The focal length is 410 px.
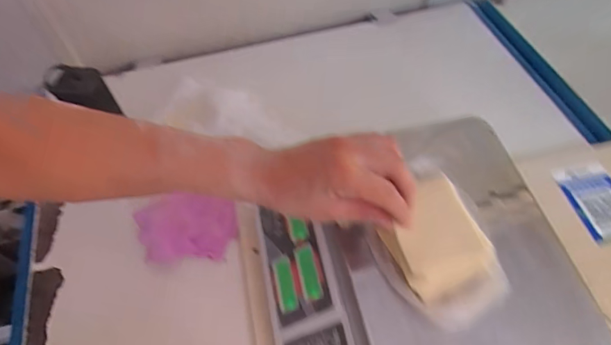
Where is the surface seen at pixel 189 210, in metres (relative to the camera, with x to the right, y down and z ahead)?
(-0.158, 0.052, 0.557)

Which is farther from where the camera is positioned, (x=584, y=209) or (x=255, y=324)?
(x=584, y=209)

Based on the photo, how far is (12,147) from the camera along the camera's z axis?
0.321m

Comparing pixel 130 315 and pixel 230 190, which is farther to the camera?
pixel 130 315

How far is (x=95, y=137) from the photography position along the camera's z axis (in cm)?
34.9

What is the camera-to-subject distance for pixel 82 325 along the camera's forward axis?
1.687 ft

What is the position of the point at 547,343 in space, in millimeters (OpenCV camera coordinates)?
(217, 153, 366)

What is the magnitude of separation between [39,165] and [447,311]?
1.251ft

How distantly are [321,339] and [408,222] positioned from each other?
0.150 m

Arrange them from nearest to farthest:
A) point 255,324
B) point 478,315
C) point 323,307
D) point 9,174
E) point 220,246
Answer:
point 9,174 < point 478,315 < point 323,307 < point 255,324 < point 220,246

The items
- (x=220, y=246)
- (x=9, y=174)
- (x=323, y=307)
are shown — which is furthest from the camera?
(x=220, y=246)

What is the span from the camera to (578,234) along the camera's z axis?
1.768ft

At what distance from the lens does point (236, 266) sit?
54.6 centimetres

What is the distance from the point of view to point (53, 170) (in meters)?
0.338

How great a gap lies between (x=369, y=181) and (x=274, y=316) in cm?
20.9

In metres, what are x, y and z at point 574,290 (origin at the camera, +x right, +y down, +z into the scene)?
(0.248, 0.108, 0.376)

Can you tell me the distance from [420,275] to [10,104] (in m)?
0.378

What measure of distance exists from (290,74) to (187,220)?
0.464 meters

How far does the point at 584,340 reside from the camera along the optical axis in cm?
36.0

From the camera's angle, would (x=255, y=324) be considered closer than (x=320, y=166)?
No

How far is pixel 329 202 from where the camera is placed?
0.358 meters

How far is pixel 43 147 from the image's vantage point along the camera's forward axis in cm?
33.3

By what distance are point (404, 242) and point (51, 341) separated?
44.6 cm
